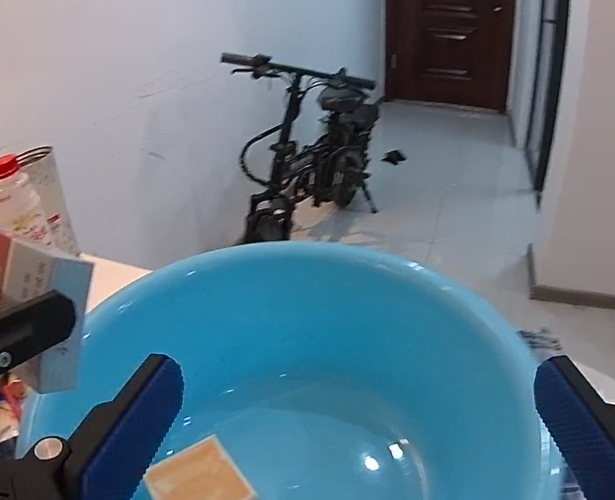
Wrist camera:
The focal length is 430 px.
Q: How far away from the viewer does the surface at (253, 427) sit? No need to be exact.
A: It's 0.32 m away.
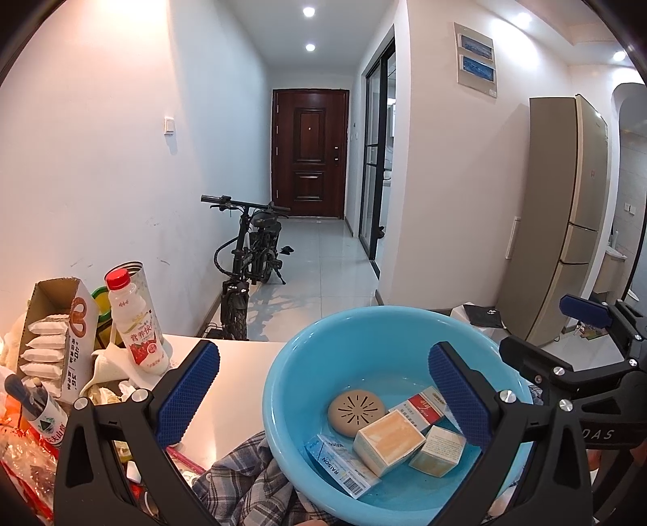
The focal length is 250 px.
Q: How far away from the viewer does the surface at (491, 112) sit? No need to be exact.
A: It's 1.04 m away.
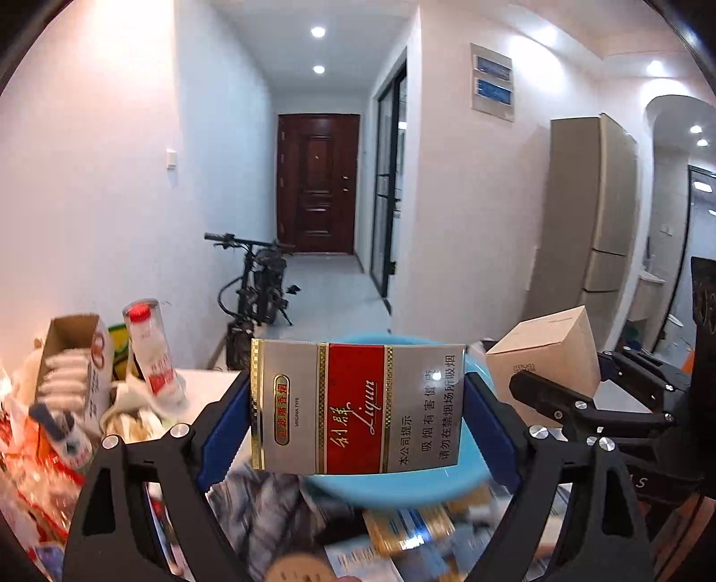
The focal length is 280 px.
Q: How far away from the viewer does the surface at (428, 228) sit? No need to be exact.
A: It's 1.47 m away.
